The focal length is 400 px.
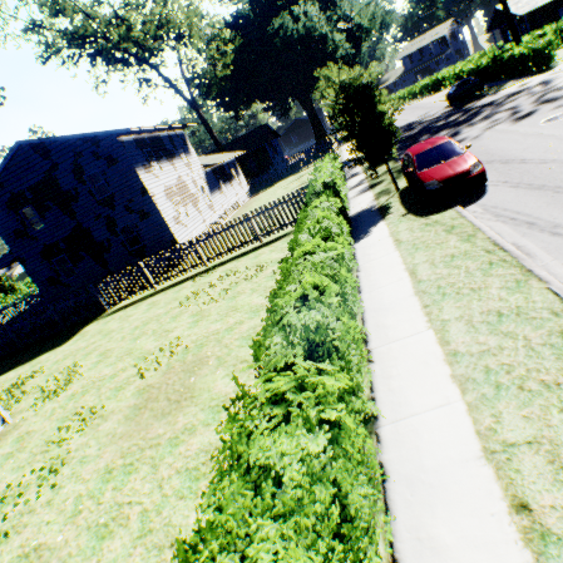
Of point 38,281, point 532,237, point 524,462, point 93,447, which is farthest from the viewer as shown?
point 38,281

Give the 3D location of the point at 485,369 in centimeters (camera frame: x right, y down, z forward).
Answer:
(274, 115, 535)

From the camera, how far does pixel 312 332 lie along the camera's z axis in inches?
191

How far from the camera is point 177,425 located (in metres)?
8.25

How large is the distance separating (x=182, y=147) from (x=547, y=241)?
91.5 ft

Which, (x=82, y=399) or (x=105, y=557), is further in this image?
(x=82, y=399)

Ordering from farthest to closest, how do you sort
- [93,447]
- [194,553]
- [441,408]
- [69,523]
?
[93,447], [69,523], [441,408], [194,553]

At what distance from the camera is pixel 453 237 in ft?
30.8

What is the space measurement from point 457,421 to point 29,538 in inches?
284

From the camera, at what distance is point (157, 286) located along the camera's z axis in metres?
22.1

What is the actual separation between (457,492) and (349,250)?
7.08m

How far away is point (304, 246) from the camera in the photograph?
8558 mm

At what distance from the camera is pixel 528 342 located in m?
5.36

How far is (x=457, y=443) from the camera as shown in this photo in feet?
15.2

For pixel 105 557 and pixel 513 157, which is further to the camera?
pixel 513 157

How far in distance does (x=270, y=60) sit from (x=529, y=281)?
52.6 metres

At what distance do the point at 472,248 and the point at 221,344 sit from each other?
21.5ft

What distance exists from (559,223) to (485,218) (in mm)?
2039

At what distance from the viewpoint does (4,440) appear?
12.2 metres

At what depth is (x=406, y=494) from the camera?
4.44 m

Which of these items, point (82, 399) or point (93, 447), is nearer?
point (93, 447)

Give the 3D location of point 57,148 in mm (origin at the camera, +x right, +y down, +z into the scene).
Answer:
(-12848, -7773, 23235)

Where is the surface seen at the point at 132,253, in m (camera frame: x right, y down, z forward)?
(-9.13, -1.86, 25.32)
